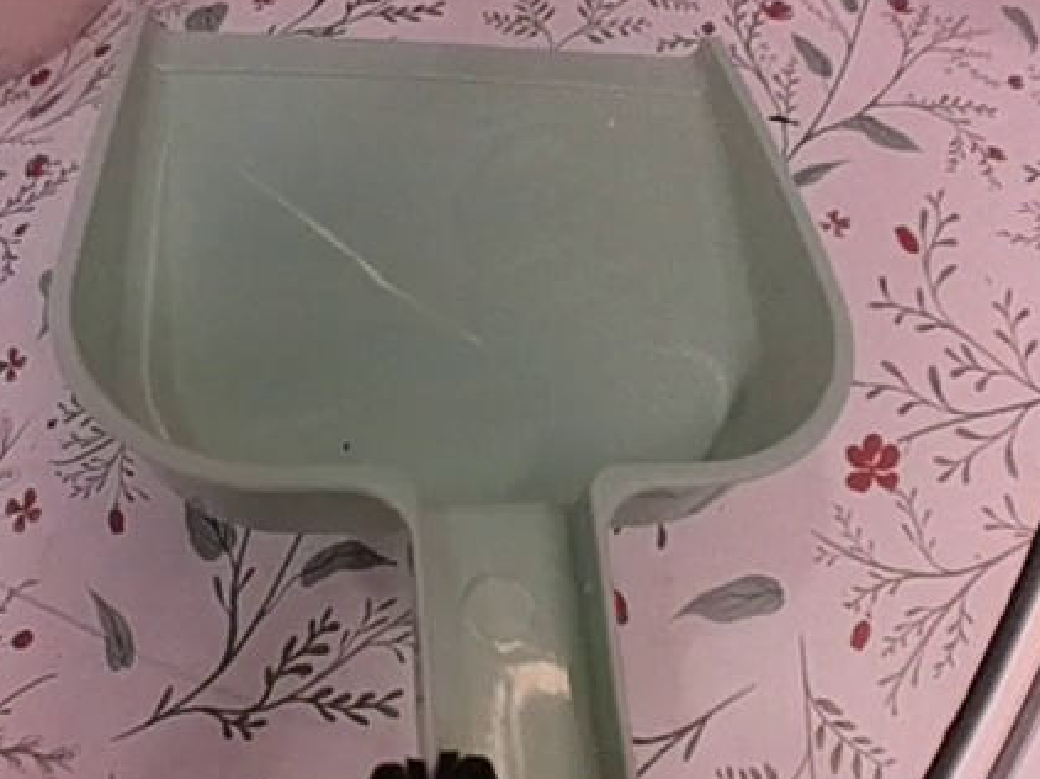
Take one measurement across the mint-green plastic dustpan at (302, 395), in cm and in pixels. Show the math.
True span ≈ 10.3 cm
Opposite edges: (55, 318), (681, 514)
Span in the image = √((681 − 55)² + (514 − 318)²) = 656 px
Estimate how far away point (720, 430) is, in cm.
14.8
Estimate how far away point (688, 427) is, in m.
0.15
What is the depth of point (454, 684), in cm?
10.5
